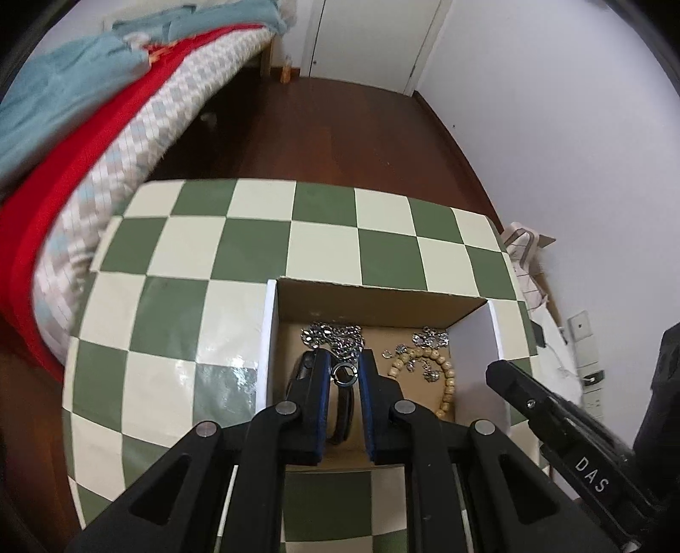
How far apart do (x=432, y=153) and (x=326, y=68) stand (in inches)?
44.47

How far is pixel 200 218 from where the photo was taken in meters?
0.25

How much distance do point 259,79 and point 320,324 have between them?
79.99 inches

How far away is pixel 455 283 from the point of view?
11.25 inches

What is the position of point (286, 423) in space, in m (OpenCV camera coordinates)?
(-0.017, 0.040, 0.070)

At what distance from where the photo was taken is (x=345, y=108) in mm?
1312

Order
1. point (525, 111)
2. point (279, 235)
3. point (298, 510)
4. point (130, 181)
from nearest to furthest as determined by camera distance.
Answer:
point (298, 510) < point (279, 235) < point (130, 181) < point (525, 111)

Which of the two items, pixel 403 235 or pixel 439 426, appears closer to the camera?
pixel 439 426

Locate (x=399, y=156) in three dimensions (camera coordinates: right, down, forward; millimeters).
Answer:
(285, -657, 1156)

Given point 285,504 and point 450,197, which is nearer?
point 285,504

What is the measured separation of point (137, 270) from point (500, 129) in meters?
1.38

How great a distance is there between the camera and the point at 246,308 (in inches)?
8.75

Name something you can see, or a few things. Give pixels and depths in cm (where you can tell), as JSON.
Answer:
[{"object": "open cardboard box", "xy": [383, 304], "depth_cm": 19.8}, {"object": "wooden bead bracelet", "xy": [448, 374]}, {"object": "black watch", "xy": [342, 421]}, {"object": "small dark ring", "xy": [345, 375]}]

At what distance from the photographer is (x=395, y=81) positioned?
157.2cm

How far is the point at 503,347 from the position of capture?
0.26 metres

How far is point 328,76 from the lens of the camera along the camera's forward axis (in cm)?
153.1

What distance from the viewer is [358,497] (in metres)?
0.17

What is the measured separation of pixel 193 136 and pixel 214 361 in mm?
1254
